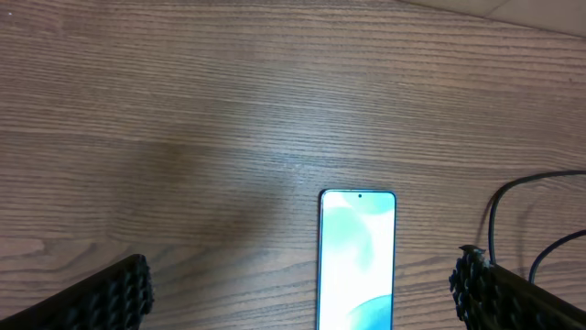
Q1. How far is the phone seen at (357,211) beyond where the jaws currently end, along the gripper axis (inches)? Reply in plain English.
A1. The gripper's remaining advance to be level with the phone seen at (357,211) is 6.4 in.

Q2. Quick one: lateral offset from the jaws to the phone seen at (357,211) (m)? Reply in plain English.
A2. The TCP must translate sideways to align with the phone seen at (357,211), by 0.060 m to the right.

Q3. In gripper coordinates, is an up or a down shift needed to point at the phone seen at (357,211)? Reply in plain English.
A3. In the end effector's frame, the vertical direction toward the phone seen at (357,211) is down.

